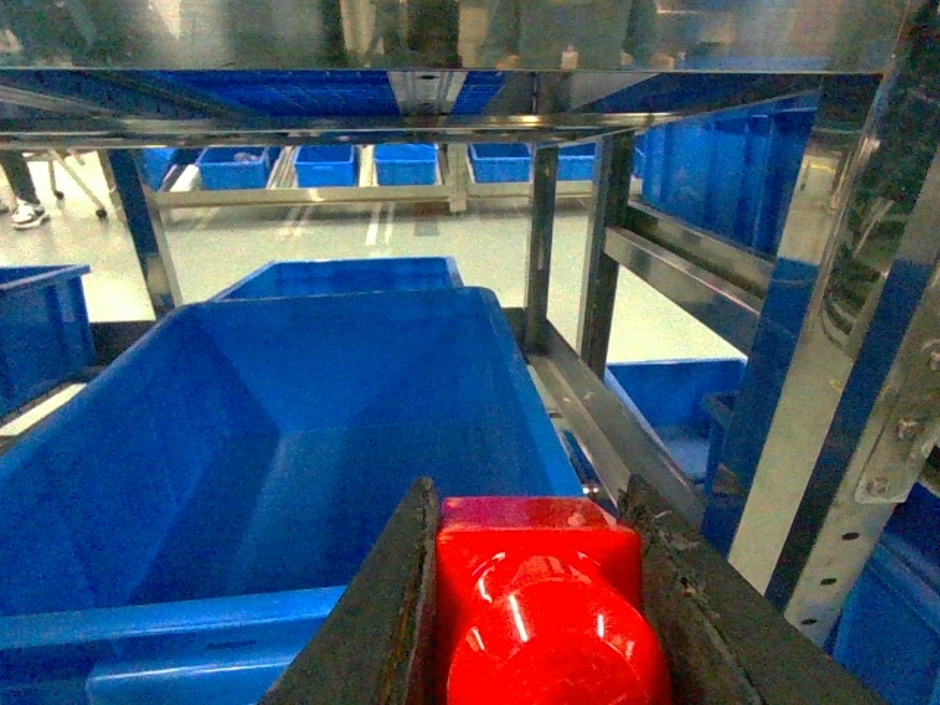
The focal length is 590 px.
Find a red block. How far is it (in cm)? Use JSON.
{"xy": [541, 610], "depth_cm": 6.9}
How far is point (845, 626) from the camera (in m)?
0.55
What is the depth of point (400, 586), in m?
0.07
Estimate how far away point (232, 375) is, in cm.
64.2
